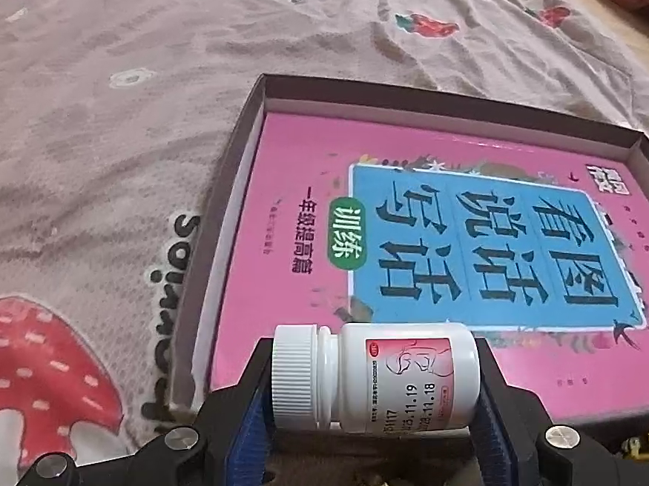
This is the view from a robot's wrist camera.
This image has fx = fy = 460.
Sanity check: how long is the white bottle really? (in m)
0.046
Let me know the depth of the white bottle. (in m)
0.096
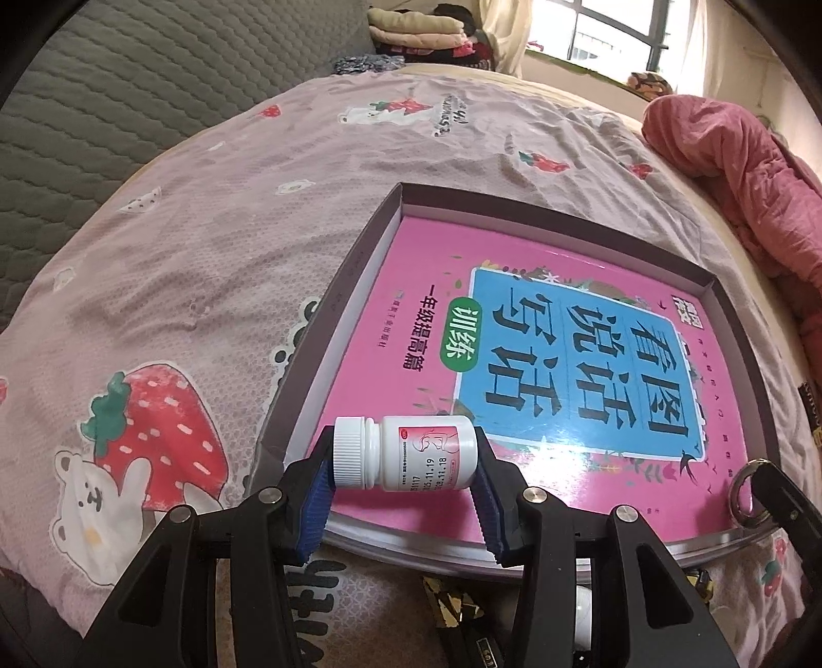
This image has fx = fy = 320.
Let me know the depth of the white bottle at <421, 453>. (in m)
0.096
